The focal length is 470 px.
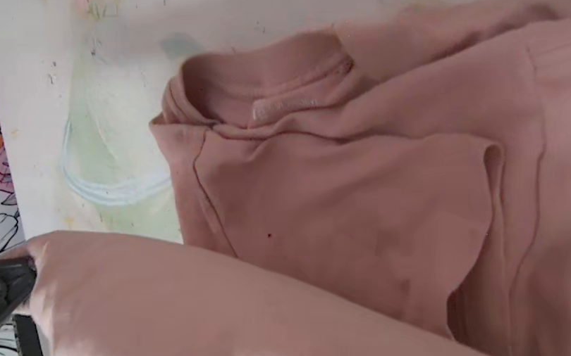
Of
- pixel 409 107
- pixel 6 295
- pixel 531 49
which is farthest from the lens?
pixel 6 295

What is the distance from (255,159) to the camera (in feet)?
0.890

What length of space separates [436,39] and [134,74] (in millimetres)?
257

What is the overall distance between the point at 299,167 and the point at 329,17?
73mm

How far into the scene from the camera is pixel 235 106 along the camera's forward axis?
0.906 ft

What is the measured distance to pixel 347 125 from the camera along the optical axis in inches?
8.72

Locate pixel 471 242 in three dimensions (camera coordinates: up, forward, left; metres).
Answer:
(-0.025, 0.188, -0.076)

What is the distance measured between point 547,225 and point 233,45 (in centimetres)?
19.4

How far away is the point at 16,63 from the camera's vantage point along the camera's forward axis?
1.727 feet

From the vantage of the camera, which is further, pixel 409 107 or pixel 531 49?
pixel 409 107

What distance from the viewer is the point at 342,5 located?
0.742ft

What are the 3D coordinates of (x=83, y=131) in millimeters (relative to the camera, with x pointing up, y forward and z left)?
(41, 451, 184)

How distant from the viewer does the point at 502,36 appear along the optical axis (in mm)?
162

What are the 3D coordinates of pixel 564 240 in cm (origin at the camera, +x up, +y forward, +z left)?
(-2.2, 17.2, -10.5)

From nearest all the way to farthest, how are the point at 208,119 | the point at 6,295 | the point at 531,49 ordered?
1. the point at 531,49
2. the point at 6,295
3. the point at 208,119

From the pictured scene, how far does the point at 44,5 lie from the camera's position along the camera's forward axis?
1.476 ft

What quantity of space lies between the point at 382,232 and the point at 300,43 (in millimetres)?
95

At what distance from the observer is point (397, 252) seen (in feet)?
0.714

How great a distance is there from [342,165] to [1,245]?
59.0 cm

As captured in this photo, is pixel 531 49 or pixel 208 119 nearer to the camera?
pixel 531 49

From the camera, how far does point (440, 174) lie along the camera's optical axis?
194 mm

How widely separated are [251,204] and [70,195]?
29.4 cm
